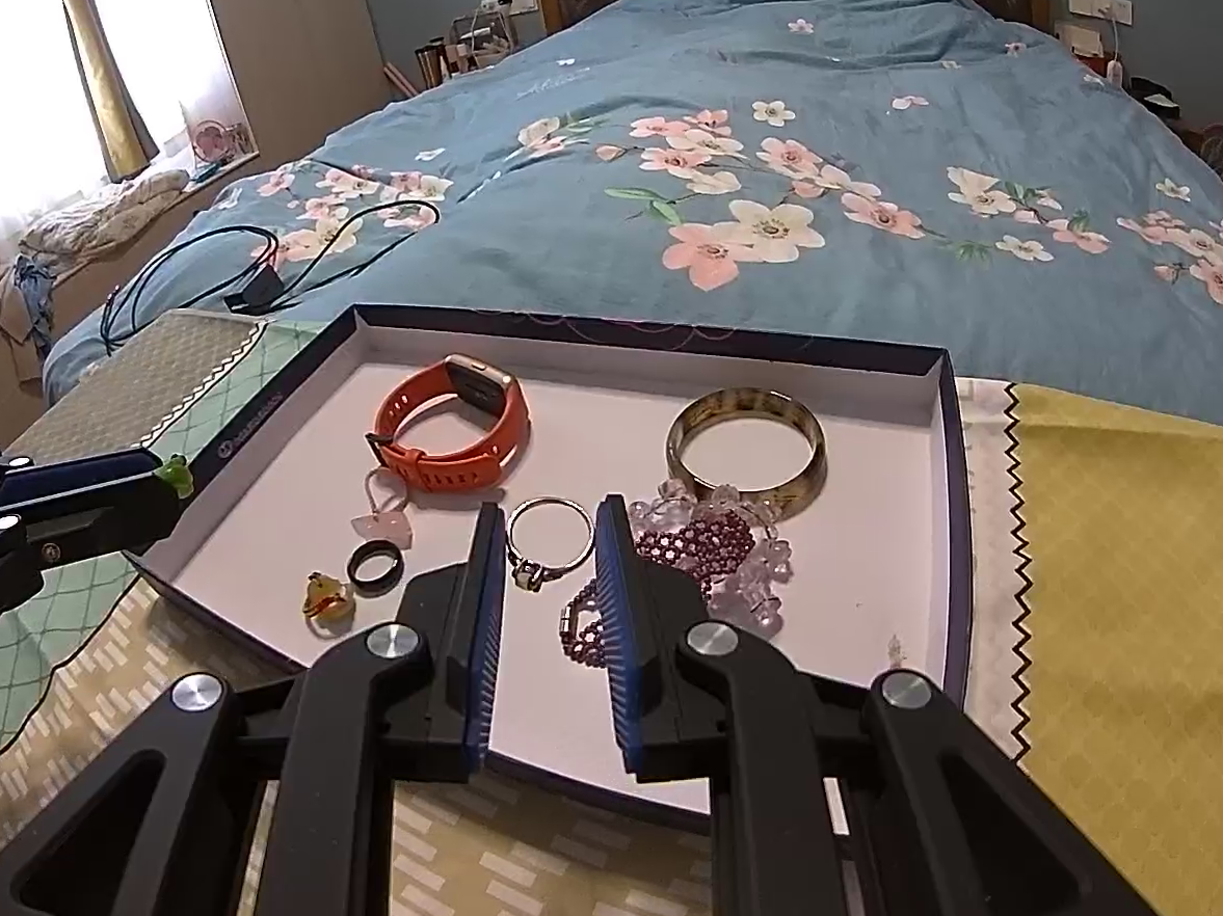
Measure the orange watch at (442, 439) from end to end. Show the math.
Physical size ≈ 6.2 cm
Opposite edges: (415, 487), (487, 363)
Size in pixels = sqrt((487 - 415)^2 + (487 - 363)^2) = 143 px
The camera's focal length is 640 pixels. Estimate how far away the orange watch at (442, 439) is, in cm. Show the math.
Depth = focal length * physical size / size in pixels = 640 * 6.2 / 143 = 27.7 cm
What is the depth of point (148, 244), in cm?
189.3
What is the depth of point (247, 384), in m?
0.36
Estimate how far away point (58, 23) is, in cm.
165.2
